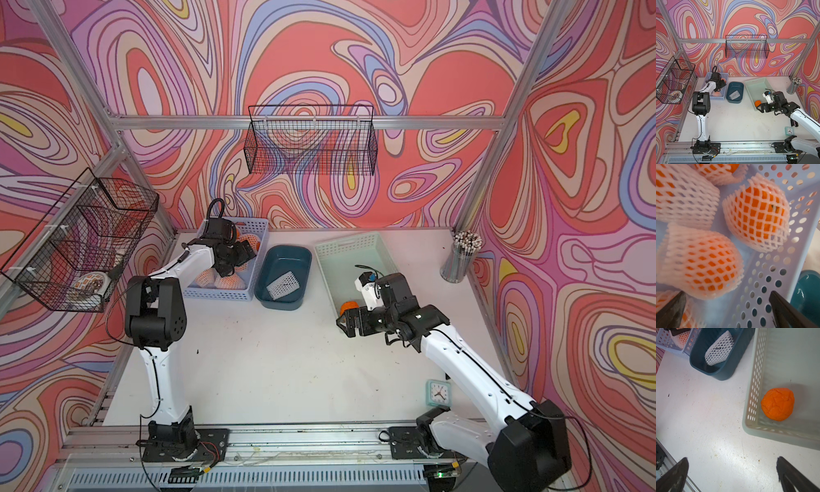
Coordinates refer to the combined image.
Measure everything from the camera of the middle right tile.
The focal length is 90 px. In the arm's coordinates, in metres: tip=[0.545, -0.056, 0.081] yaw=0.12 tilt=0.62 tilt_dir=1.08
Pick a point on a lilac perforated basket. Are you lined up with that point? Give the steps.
Lilac perforated basket: pixel (766, 277)
Where the gripper would land if lowered vertically: (727, 295)
Error right in the picture ≈ 0.063 m
Error up in the picture ≈ 0.008 m
Picture right, in the arm's axes = (cos(yaw), sin(yaw)) = (cos(0.12), sin(0.12)) = (0.993, 0.120)
Picture up, in the arm's axes = (-sin(yaw), cos(yaw)) = (-0.120, 0.993)
Move = error right * picture right + error up * picture up = 0.063 * (0.993, 0.120) + 0.008 * (-0.120, 0.993) = (0.062, 0.016) m
Target = tip + move = (0.545, -0.056) + (0.062, 0.016) = (0.607, -0.040) m
Length of the move = sqrt(0.062^2 + 0.016^2) = 0.064 m
Lined up (within 0.02 m)? 0.064 >= 0.02, so no
